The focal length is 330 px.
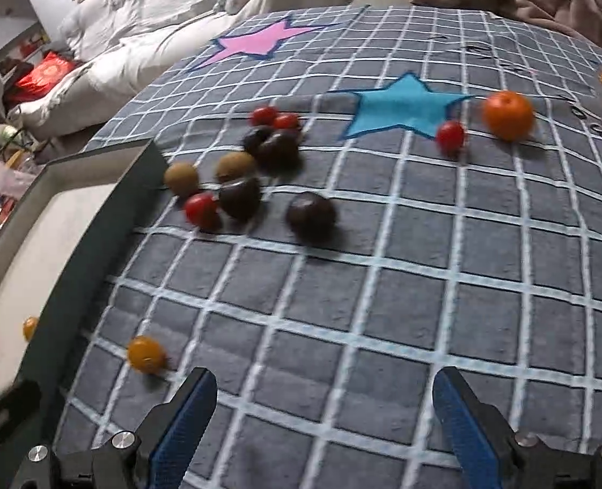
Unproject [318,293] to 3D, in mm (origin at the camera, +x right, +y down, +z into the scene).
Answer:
(9, 24, 161)

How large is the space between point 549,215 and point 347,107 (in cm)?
17.0

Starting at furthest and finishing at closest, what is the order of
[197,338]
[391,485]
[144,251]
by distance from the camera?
[144,251], [197,338], [391,485]

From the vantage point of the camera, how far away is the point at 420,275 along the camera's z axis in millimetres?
153

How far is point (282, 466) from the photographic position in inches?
4.53

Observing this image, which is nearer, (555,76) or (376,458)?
(376,458)

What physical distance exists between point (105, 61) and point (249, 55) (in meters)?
1.54

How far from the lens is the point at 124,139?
342 mm

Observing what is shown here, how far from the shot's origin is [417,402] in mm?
119

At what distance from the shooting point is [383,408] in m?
0.12

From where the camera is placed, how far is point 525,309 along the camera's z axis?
0.13 m

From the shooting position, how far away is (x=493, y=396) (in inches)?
4.34

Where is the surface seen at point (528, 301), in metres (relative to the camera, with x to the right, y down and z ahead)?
(0.109, 0.024, 0.130)

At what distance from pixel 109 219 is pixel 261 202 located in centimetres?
10.9

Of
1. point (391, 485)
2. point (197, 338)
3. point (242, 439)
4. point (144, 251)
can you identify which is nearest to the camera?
point (391, 485)

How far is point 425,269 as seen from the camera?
0.506 ft

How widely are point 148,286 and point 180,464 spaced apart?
0.14m

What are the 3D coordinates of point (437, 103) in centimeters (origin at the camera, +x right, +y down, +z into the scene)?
(10.4, -11.4, 22.8)

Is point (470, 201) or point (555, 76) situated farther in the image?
point (555, 76)

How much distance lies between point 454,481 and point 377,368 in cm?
6.0

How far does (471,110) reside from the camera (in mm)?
218

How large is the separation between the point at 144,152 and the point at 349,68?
215 mm

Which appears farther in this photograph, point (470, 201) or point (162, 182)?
point (162, 182)
